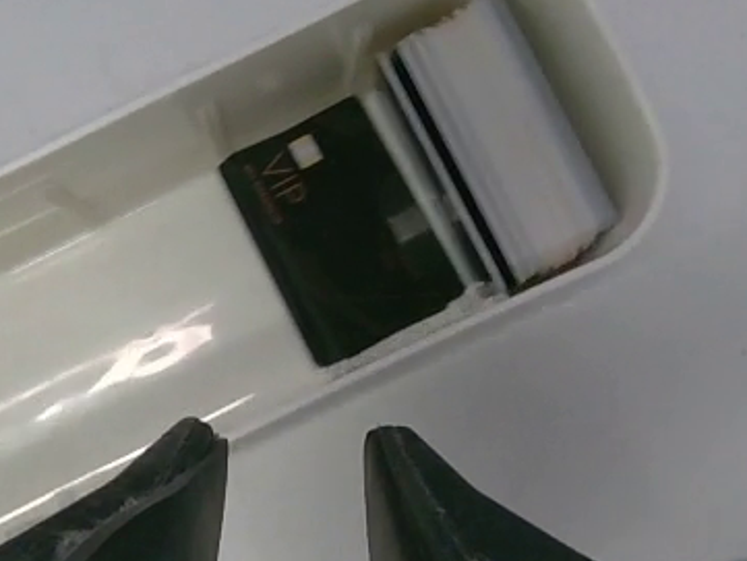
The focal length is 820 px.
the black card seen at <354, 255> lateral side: right
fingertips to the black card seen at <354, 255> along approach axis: 13.6 cm
